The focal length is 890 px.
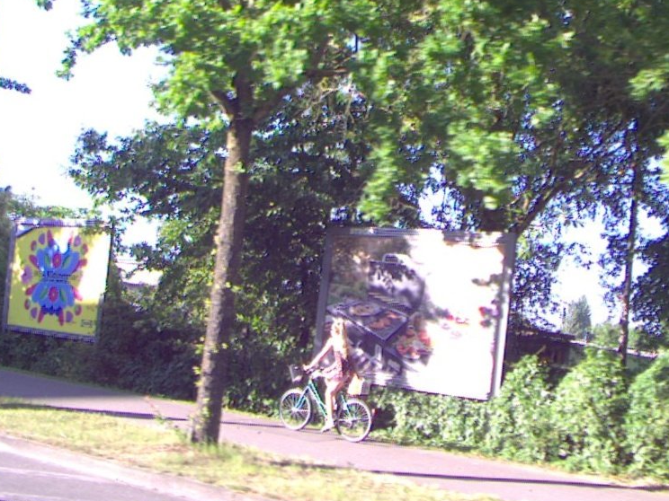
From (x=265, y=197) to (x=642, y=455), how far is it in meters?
8.34

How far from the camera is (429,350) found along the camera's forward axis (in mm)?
16063

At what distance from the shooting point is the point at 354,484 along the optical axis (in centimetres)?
973

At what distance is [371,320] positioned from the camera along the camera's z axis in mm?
16806

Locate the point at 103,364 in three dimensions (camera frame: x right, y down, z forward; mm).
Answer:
(-5202, 2496, 19778)

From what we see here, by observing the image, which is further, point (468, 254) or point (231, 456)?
point (468, 254)

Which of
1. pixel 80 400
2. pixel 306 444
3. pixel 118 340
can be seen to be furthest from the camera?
pixel 118 340

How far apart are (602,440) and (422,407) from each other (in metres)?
3.78

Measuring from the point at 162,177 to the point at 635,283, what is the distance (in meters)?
12.5

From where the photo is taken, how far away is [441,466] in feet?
39.2

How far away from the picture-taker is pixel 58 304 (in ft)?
72.0

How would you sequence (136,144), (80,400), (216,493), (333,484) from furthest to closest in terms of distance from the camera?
(136,144) > (80,400) > (333,484) > (216,493)

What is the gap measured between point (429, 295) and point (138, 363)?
23.7 ft

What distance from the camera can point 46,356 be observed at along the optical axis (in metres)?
22.3

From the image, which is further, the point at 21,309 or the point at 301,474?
the point at 21,309

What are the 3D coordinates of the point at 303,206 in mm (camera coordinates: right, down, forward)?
(-609, -810, 17346)

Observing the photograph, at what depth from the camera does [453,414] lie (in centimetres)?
1555

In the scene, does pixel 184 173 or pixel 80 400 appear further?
pixel 184 173

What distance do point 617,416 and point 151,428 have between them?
6830mm

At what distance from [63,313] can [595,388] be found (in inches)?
541

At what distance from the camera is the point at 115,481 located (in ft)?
28.4

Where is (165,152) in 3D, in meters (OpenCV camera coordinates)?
(-3.31, -1.81, 17.52)

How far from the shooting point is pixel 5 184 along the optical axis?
3190 centimetres
